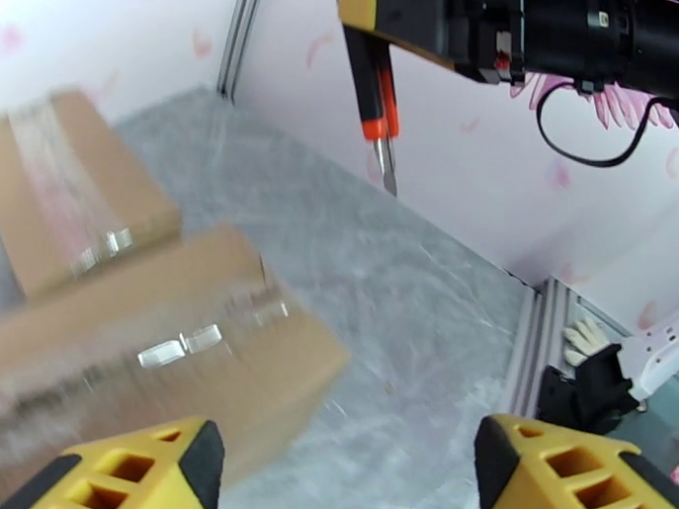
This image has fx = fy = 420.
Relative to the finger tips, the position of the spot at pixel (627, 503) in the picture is lower.
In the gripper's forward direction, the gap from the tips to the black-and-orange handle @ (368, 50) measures 17.2 cm.
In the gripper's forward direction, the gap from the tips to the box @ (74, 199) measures 17.6 cm.
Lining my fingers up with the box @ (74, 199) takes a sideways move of 20.2 cm to the left.
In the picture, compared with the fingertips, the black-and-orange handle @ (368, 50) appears higher.
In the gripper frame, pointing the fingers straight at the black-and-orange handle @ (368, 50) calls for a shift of 0.7 cm to the right and 7.5 cm up.
